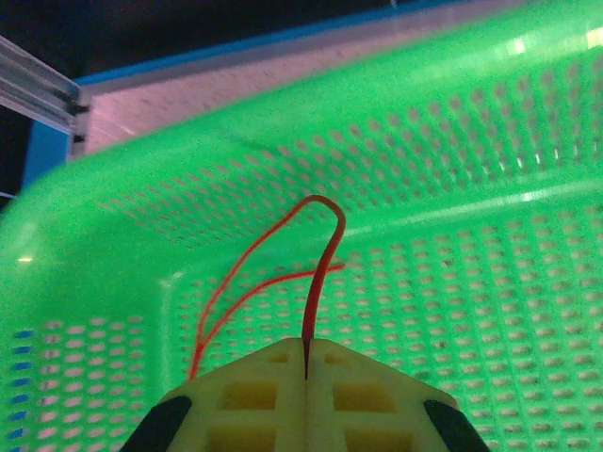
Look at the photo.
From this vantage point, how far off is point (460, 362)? 17.7 cm.
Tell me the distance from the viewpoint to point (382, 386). 6.9 cm.
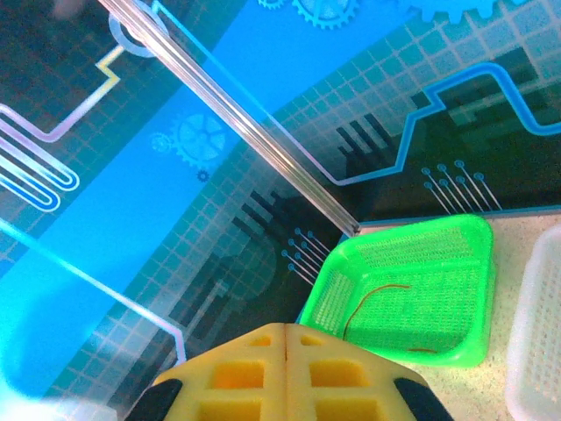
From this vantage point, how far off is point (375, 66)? 57.4 cm.
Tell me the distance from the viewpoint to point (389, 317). 68.1 cm.
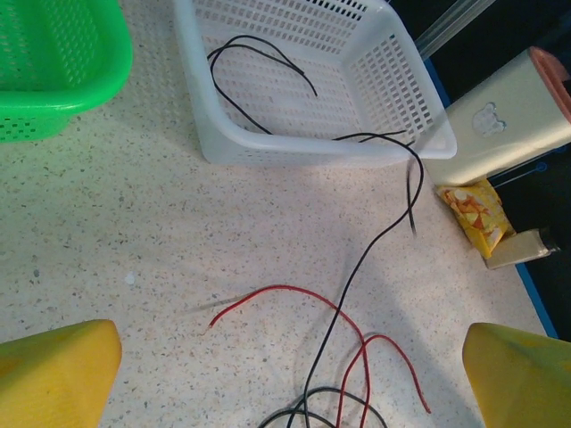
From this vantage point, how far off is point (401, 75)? 49.5 cm.
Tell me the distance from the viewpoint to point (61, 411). 7.2 cm.
